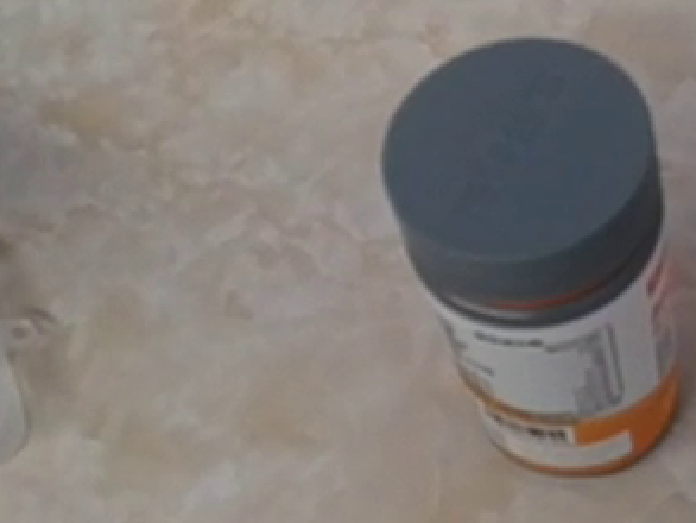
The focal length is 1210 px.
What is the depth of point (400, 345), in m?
0.331
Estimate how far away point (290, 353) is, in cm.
33.6
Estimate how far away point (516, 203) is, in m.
0.215
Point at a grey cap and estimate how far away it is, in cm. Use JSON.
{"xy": [521, 177], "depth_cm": 21.7}
